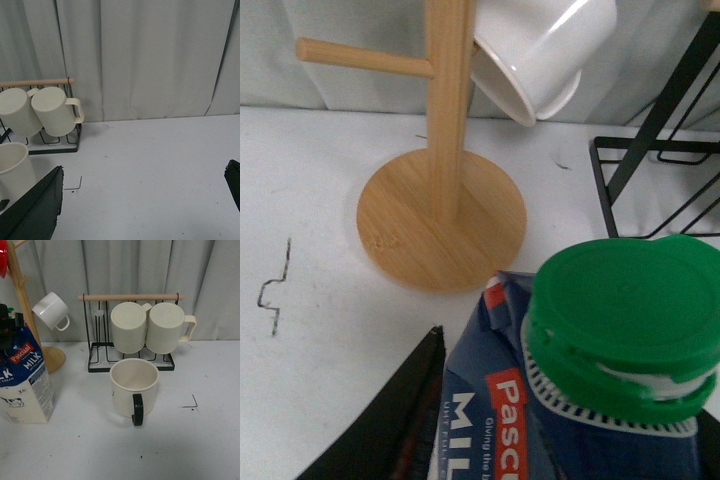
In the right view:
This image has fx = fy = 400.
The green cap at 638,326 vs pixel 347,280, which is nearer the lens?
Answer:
the green cap at 638,326
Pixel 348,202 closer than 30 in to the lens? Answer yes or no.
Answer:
yes
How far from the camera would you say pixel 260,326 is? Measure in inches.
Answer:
approximately 10.1 in
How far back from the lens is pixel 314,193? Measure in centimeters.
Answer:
approximately 31.3 cm
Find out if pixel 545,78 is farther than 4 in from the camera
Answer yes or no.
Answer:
yes
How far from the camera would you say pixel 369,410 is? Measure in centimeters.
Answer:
approximately 7.0 cm
